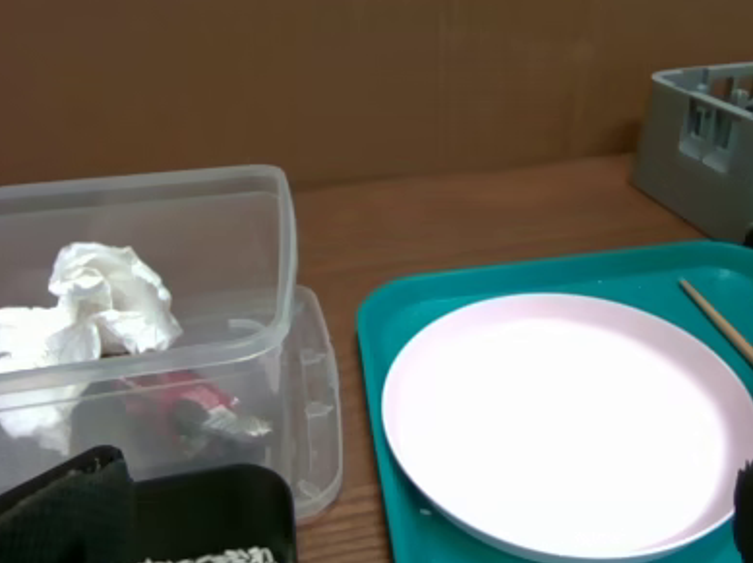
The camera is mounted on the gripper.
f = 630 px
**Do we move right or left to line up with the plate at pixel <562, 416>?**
right

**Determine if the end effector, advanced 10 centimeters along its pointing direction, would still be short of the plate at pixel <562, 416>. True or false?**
true

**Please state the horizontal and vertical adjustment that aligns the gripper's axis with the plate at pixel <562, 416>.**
right: 6.6 centimeters, then down: 14.9 centimeters

